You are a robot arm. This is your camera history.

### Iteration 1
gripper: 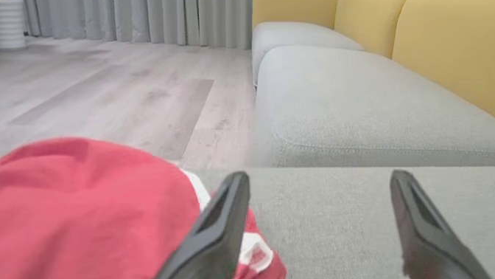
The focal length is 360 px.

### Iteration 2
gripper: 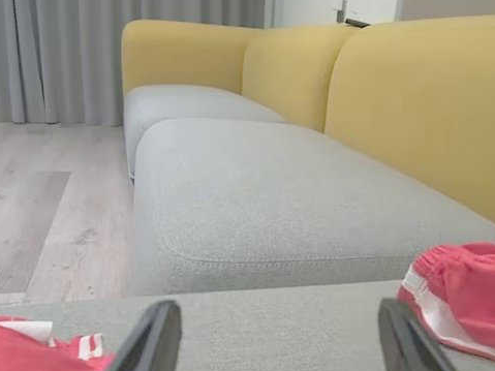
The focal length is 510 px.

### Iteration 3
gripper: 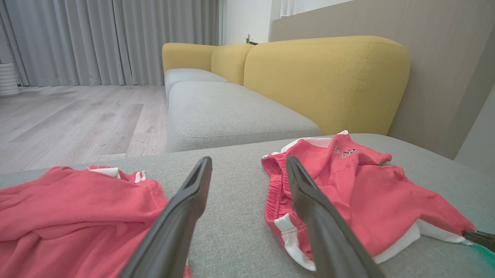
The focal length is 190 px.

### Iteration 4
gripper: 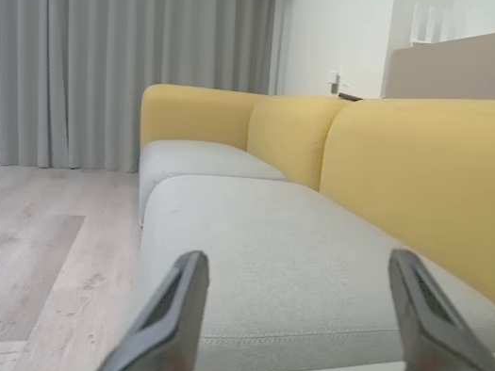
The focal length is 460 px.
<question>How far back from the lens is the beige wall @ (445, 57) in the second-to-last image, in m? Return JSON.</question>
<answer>{"answer_m": 0.65}</answer>
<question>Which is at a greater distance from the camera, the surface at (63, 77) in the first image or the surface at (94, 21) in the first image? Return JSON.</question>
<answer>{"answer": "surface at (94, 21) in the first image"}</answer>
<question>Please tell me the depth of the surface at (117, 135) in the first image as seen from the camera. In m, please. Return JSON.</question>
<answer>{"answer_m": 1.49}</answer>
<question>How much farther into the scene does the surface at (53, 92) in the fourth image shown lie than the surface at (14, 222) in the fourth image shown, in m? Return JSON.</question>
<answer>{"answer_m": 1.32}</answer>
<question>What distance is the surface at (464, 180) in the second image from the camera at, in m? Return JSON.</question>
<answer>{"answer_m": 0.96}</answer>
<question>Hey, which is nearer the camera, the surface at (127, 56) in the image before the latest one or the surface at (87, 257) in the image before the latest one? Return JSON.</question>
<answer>{"answer": "surface at (87, 257) in the image before the latest one"}</answer>
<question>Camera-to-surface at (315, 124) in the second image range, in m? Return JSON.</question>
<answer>{"answer_m": 1.76}</answer>
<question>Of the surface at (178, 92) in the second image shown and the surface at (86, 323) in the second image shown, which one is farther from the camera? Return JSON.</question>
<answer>{"answer": "surface at (178, 92) in the second image shown"}</answer>
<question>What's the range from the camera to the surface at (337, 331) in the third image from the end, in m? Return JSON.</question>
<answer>{"answer_m": 0.35}</answer>
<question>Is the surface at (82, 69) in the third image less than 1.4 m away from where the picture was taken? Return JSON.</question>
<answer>{"answer": false}</answer>
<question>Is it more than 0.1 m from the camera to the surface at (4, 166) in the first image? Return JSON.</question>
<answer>{"answer": true}</answer>
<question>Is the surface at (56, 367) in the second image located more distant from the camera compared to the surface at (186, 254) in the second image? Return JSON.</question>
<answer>{"answer": false}</answer>
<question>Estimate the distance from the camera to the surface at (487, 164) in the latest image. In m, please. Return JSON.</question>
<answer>{"answer_m": 0.84}</answer>
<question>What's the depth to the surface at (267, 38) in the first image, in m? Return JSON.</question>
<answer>{"answer_m": 1.90}</answer>
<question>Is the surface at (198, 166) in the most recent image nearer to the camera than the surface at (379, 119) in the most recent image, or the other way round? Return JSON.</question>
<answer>{"answer": "surface at (379, 119) in the most recent image"}</answer>
